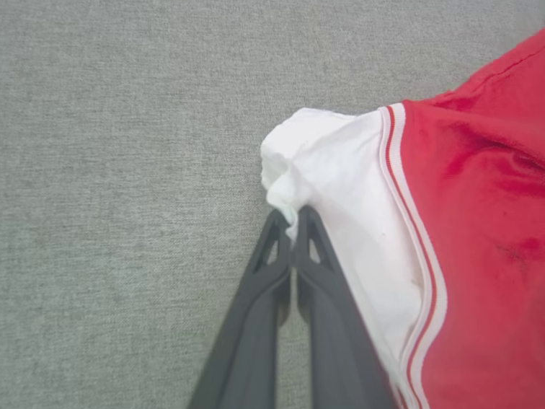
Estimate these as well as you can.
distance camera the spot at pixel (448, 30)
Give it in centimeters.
Depth: 25.3 cm.
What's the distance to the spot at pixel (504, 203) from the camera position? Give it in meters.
It's 0.204 m away.
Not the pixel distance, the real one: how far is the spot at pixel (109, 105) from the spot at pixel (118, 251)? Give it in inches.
approx 3.2 in
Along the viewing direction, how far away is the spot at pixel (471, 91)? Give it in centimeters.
Its depth is about 22.7 cm.
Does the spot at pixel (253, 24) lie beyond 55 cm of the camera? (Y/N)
N
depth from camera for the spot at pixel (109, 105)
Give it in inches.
Maybe 7.8 in.
